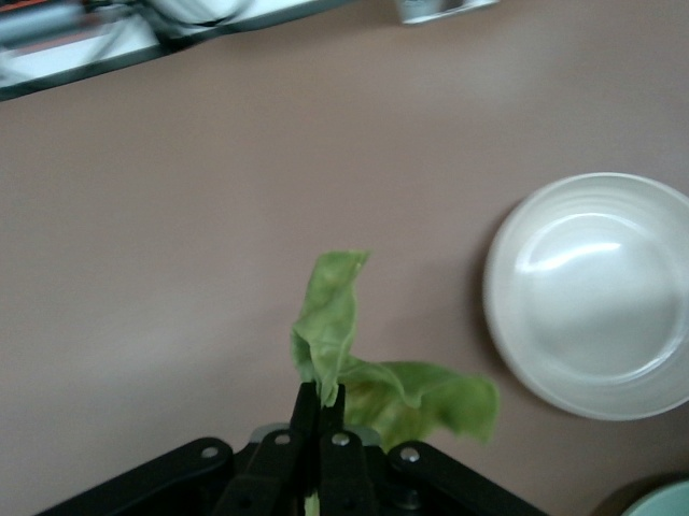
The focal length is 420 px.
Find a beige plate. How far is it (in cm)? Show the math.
Position in the image: (587, 297)
Edges: (586, 174), (586, 416)
Span in the image = 416 − 174 = 242 px
Real span ≈ 19.7 cm
Depth = focal length × real span / span in the image = 420 × 19.7 / 242 = 34.2 cm
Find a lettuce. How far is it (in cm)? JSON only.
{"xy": [327, 328], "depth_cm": 14.6}
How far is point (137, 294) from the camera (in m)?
0.374
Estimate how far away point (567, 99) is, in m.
0.377
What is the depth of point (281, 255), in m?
0.372
